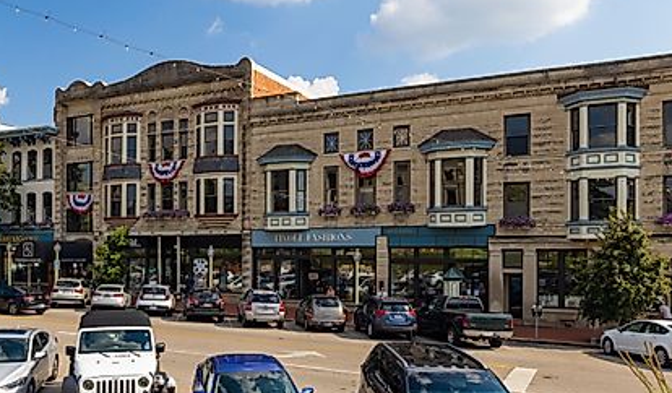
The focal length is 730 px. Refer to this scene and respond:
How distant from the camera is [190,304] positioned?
32.7 meters

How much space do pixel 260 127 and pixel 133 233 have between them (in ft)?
34.7

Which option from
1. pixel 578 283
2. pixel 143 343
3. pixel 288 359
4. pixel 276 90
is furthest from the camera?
pixel 276 90

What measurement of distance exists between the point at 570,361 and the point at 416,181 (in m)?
14.7

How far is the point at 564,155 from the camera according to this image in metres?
33.5

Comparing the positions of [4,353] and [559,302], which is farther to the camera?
[559,302]

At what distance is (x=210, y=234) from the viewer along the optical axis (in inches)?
1644

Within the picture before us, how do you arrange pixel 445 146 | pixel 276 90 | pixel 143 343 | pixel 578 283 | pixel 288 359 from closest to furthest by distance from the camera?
pixel 143 343 → pixel 288 359 → pixel 578 283 → pixel 445 146 → pixel 276 90

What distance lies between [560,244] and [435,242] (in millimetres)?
5683

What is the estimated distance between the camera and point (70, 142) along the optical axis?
151 ft

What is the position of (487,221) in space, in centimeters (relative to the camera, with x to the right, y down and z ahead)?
(688, 114, 3489)

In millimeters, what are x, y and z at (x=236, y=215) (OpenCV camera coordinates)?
(-5717, 1052, 41037)

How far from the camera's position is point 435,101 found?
119 ft

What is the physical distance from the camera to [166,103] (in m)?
43.2

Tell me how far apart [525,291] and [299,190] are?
41.2 feet

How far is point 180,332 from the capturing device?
2753 centimetres

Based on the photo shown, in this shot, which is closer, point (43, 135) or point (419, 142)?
point (419, 142)

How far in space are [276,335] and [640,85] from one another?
1840cm

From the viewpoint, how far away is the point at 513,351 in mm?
25326

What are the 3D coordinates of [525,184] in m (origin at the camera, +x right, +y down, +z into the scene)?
(8.43, -0.58, 34.36)

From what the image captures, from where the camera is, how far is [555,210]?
110 feet

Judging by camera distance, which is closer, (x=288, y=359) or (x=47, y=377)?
(x=47, y=377)

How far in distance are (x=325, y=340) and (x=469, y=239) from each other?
11.6 m
